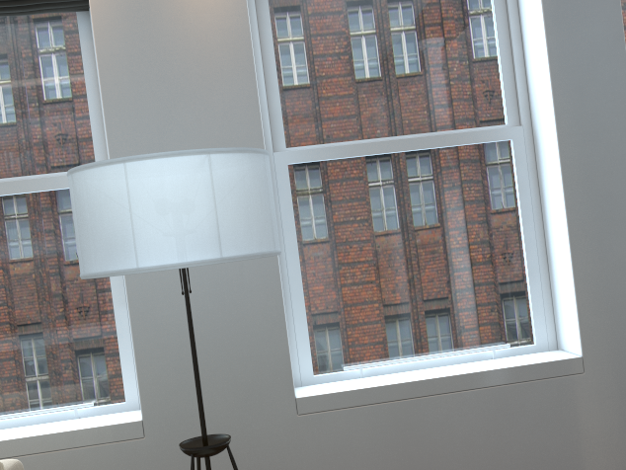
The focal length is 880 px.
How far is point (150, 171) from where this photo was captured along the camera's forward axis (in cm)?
278

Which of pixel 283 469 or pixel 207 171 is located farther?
pixel 283 469

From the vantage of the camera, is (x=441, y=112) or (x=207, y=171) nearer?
(x=207, y=171)

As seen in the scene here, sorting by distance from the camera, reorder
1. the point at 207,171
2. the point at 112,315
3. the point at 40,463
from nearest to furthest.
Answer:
the point at 207,171 < the point at 40,463 < the point at 112,315

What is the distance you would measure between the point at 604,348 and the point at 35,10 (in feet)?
10.4

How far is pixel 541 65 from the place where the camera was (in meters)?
4.25

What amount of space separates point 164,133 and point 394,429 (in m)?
1.73

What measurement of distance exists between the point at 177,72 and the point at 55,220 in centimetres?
95

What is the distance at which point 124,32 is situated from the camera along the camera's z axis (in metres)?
4.00

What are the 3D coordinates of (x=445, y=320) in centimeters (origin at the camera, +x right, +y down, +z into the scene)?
(68, 44, 444)

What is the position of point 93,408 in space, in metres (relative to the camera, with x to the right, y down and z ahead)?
(-1.06, 0.84, 4.29)

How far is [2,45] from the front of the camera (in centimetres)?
432

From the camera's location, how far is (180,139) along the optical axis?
401 centimetres

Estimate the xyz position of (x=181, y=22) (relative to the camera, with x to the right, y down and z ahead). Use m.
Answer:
(-0.59, -0.96, 4.02)

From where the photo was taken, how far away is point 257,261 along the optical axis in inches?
159

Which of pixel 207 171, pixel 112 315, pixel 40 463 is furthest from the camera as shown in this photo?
pixel 112 315

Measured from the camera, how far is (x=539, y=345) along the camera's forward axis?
176 inches

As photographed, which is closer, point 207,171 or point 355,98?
point 207,171

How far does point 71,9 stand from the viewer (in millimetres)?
4277

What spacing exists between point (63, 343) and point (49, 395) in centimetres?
26

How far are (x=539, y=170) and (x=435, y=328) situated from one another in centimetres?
97

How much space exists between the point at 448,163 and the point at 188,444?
206 centimetres

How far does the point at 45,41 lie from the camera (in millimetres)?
4337
